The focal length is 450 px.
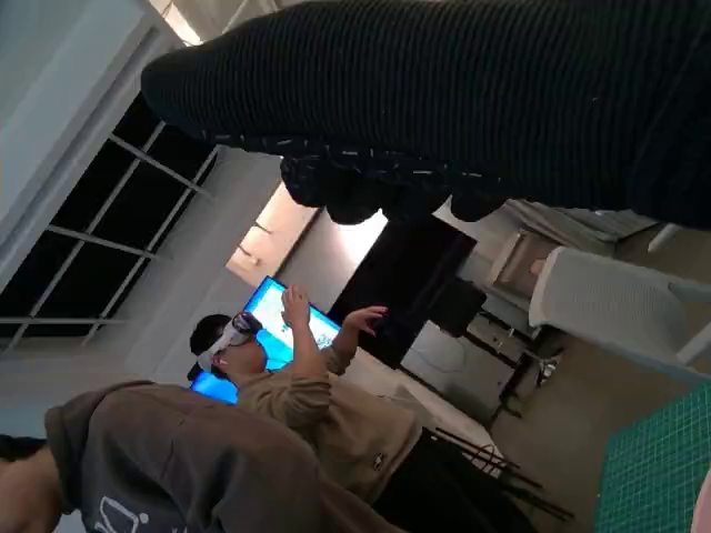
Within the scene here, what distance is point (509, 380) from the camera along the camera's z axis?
171.54 inches

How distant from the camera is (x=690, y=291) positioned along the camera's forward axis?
1.131 metres

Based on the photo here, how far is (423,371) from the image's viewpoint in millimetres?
4350
